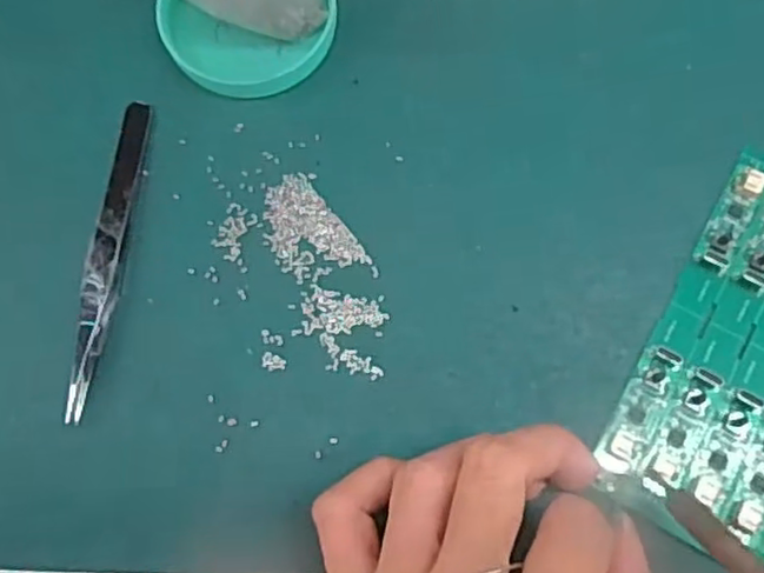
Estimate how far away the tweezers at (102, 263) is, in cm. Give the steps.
Edges: (139, 102), (69, 425)
Physical size across the view ≈ 11.6 cm
Size in pixels = √((139 - 69)² + (425 - 102)²) = 330 px
Focal length ≈ 760 px
Distance from the camera = focal length · physical size / size in pixels = 760 · 11.6 / 330 = 26.7 cm
